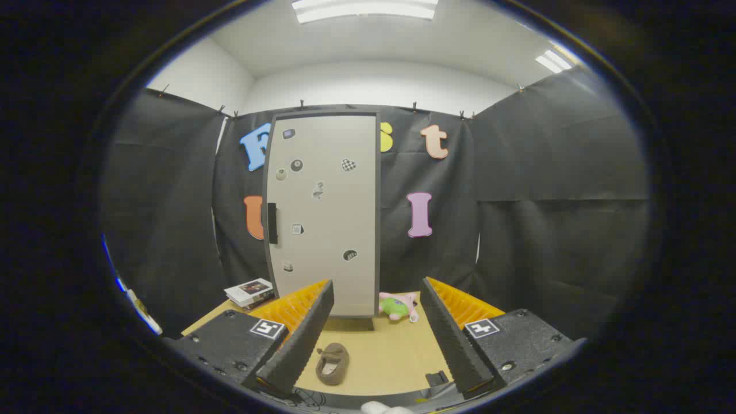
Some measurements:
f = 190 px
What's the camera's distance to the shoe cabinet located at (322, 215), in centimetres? approx. 56.6 centimetres
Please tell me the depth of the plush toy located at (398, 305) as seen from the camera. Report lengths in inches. approx. 31.7 inches
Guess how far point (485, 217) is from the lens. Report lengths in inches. approx. 48.5 inches
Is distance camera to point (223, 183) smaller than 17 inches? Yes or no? no
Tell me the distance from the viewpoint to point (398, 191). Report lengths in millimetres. approx. 1232 millimetres
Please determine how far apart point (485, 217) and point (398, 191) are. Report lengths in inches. approx. 28.0 inches
